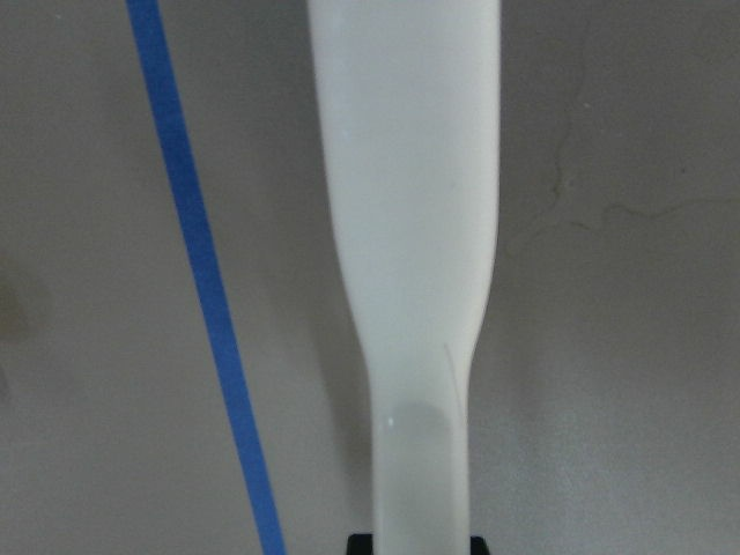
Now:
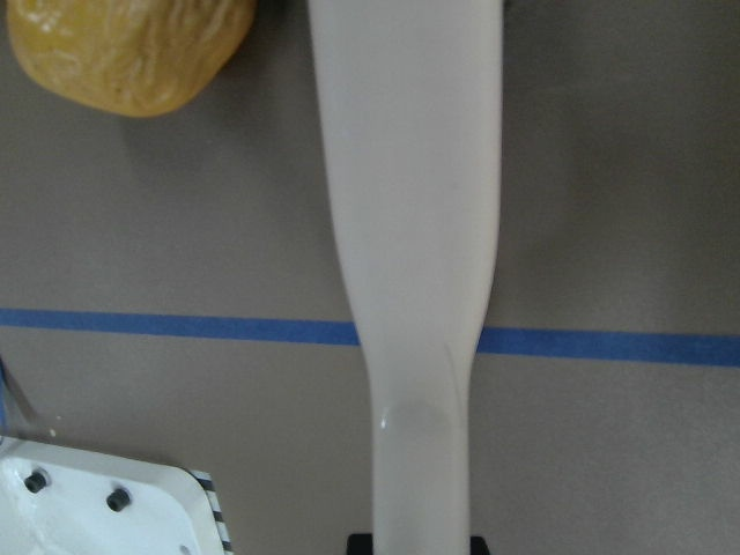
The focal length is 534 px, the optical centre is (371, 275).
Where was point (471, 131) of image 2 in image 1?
moved
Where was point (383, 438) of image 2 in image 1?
moved
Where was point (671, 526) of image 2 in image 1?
out of view
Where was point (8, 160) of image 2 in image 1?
out of view
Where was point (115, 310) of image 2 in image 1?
out of view
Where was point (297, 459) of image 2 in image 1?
out of view
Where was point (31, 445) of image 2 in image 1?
out of view
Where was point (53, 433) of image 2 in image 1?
out of view
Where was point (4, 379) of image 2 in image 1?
out of view
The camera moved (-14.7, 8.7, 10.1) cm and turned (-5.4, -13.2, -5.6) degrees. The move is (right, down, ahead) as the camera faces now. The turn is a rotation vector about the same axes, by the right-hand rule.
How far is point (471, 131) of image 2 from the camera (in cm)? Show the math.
Match in image 1: it moved, so can't triangulate
Estimated depth ≈ 12.5 cm
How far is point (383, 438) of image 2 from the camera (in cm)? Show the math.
Match in image 1: it moved, so can't triangulate
Estimated depth ≈ 13.3 cm
